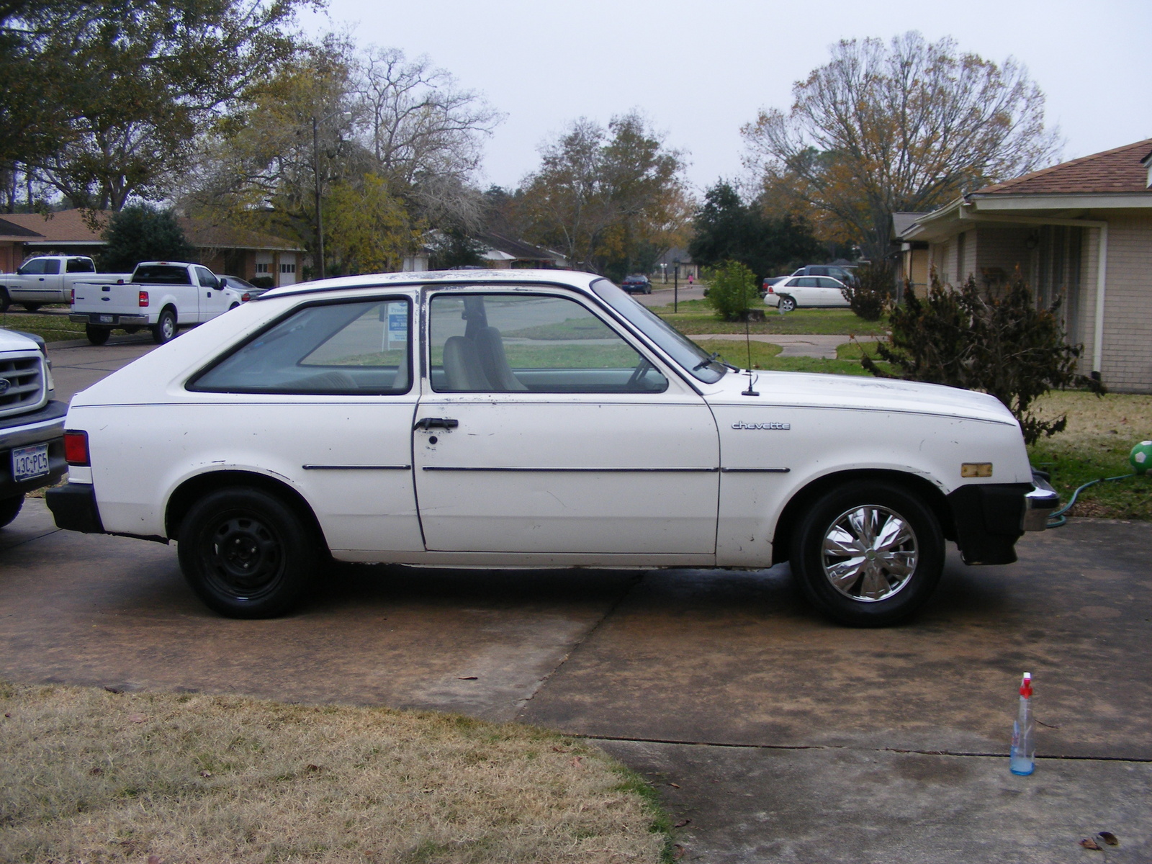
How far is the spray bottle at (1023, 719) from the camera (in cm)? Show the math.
Opposite edges: (1024, 672), (1024, 775)
Actual size ≈ 34.1 cm
Apparent size = 775 - 672 = 103 px
Focal length ≈ 1080 px
Distance = focal length * actual size / apparent size = 1080 * 34.1 / 103 = 357.6 cm
